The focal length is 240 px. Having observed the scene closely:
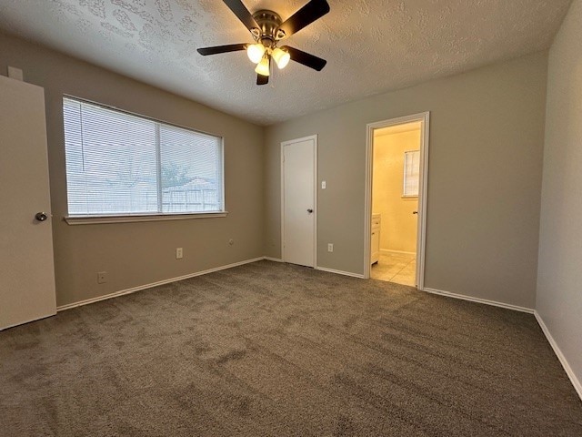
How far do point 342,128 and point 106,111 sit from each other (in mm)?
2888

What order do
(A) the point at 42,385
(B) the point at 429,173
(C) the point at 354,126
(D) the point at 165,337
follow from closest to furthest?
(A) the point at 42,385 → (D) the point at 165,337 → (B) the point at 429,173 → (C) the point at 354,126

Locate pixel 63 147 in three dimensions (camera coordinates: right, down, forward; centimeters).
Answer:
(-221, -69, 234)

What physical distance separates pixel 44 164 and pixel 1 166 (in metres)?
0.25

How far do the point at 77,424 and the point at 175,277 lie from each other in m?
2.22

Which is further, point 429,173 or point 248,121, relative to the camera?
point 248,121

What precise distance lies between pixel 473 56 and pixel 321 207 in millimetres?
2385

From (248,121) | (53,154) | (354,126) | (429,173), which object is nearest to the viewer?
(53,154)

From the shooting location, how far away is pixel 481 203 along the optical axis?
8.27 ft

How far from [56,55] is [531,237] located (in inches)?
189

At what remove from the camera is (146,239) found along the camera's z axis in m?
2.98

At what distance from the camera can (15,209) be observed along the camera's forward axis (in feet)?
6.59

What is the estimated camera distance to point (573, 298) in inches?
58.4

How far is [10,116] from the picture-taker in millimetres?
1978

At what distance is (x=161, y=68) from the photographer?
2512 mm

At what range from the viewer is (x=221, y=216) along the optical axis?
3.84 metres

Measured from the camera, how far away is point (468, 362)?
1596mm

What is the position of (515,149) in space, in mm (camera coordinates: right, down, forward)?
(2164, -663, 2326)

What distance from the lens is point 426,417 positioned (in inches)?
46.8

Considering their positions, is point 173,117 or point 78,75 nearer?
point 78,75

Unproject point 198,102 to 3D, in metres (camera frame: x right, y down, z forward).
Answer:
(-1.31, -1.64, 3.41)

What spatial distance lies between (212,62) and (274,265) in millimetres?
2962

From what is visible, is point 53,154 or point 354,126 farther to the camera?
point 354,126
